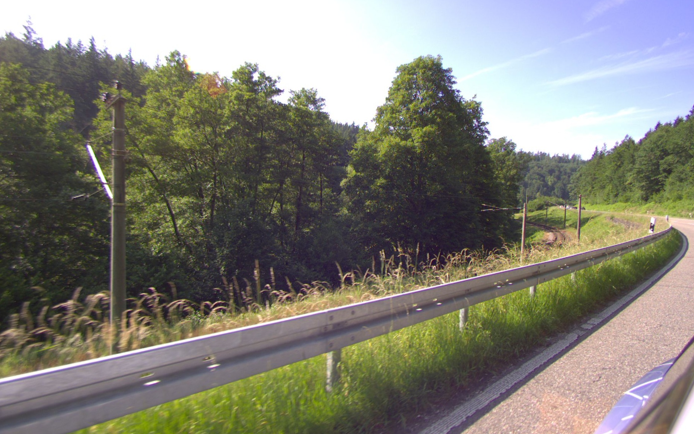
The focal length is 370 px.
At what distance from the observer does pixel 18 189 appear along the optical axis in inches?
818

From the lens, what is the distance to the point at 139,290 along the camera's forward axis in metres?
22.0

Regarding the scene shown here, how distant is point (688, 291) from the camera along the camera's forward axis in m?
7.25

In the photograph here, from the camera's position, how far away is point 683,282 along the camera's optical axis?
8.22 meters

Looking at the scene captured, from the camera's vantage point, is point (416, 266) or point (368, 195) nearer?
point (368, 195)

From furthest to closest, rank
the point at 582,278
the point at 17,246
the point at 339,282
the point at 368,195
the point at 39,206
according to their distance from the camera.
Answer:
the point at 368,195 → the point at 339,282 → the point at 17,246 → the point at 39,206 → the point at 582,278

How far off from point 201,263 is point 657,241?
3328 cm

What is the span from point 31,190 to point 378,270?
29.1 m

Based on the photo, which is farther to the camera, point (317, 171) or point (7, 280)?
point (317, 171)

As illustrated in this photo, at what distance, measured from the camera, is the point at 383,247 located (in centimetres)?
4066

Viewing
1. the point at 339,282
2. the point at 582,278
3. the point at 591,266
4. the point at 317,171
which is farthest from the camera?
the point at 317,171

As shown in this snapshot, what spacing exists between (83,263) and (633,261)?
3033 centimetres

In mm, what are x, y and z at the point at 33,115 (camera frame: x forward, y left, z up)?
(25342, 21862, 6816)

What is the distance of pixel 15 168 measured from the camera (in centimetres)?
2247

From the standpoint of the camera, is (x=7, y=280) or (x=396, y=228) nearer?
(x=7, y=280)

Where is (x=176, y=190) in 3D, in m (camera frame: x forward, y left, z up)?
(29.30, 13.63, 1.99)

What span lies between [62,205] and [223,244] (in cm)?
1009

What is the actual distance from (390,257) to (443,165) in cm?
1399

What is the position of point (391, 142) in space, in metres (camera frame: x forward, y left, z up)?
(37.97, -4.62, 7.34)

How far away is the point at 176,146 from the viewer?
29.4 metres

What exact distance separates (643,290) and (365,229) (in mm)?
32478

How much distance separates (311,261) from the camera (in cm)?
3308

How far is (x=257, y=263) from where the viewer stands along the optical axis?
26967mm
